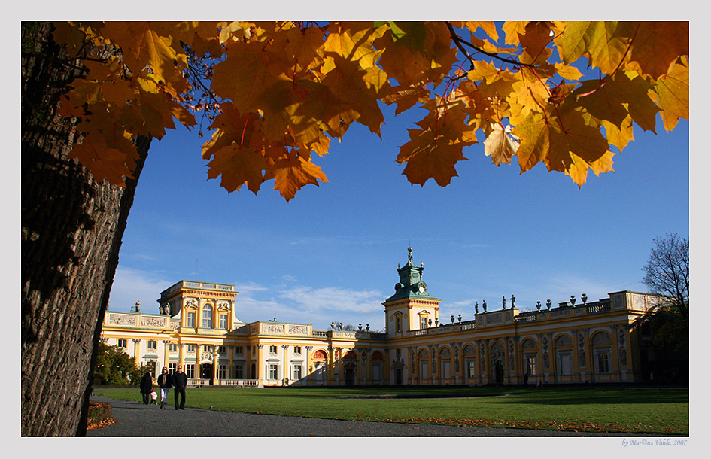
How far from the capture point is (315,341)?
55.3m

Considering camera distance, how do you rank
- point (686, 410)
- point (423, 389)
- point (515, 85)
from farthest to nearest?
point (423, 389)
point (686, 410)
point (515, 85)

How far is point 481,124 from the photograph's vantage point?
1935mm

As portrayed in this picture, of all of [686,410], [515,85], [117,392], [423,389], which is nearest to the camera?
[515,85]

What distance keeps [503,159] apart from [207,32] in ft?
3.55

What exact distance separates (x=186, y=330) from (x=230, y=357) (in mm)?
5044

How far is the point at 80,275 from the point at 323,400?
715 inches

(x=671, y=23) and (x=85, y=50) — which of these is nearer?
(x=671, y=23)

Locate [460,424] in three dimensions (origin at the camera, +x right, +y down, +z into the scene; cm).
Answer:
(176, 324, 901)

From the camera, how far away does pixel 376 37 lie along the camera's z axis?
4.62 ft

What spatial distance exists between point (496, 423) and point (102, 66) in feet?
28.5

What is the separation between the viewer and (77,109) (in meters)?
1.88

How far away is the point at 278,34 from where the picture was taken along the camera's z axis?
55.3 inches

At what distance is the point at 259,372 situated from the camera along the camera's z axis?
167 feet

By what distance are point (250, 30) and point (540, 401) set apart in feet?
55.6

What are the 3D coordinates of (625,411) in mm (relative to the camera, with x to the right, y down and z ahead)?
(5491, 3709, 10984)

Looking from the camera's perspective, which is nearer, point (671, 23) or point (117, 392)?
point (671, 23)

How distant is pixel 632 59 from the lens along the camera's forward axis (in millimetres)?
1274

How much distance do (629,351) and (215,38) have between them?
37087 mm

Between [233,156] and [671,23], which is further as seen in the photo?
[233,156]

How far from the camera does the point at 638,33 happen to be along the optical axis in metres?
1.26

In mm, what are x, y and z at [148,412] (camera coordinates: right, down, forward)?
(-5202, 4606, 13586)

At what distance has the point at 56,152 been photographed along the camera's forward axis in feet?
6.34
